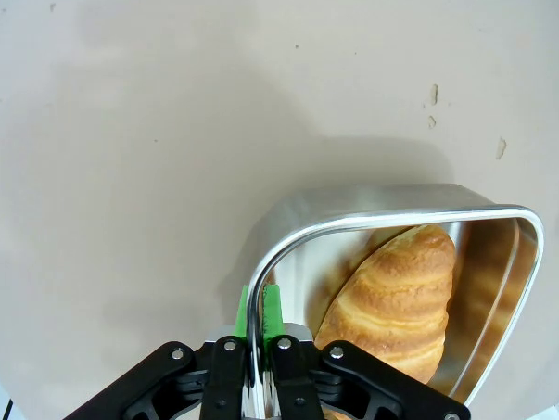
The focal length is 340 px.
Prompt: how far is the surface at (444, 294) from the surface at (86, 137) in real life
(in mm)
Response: Just about 198 millimetres.

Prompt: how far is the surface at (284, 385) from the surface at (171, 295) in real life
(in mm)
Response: Just about 116 millimetres.

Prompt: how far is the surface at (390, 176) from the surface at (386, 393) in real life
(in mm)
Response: Just about 115 millimetres.

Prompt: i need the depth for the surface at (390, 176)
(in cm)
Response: Close to 17.0 centimetres.

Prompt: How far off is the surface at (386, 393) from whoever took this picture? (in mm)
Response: Maybe 85 millimetres.

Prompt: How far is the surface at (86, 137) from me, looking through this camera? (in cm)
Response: It's 14.5 centimetres away.

